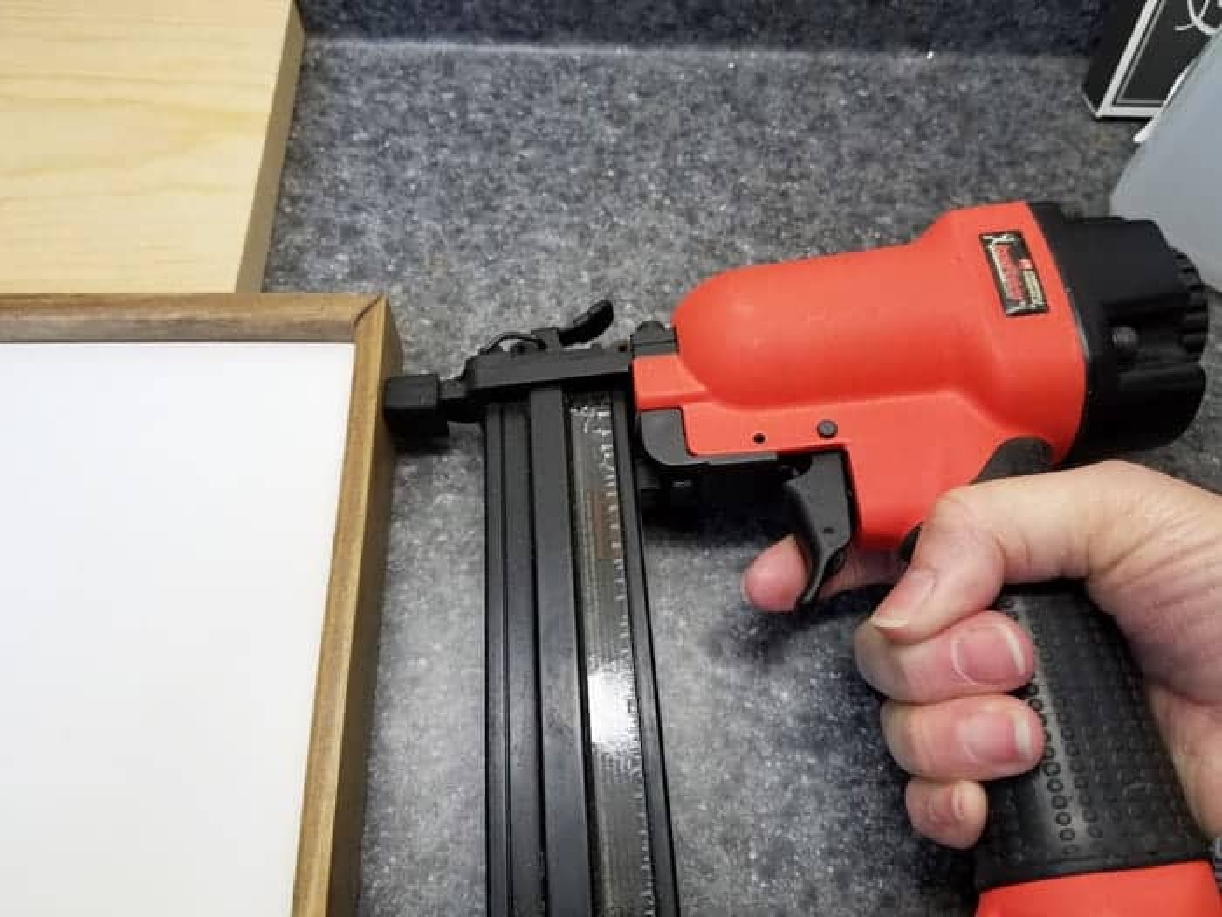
Depth of the nail gun trigger at column 821, row 519 from the viewer?
A: 396 mm
B: 1812 mm
C: 847 mm
Answer:
A: 396 mm
Depth of the textured grip from the viewer?
A: 359 mm
B: 224 mm
Answer:
A: 359 mm
Depth of the red plastic housing at column 877, row 364 from the viewer?
A: 396 mm
B: 186 mm
Answer:
A: 396 mm
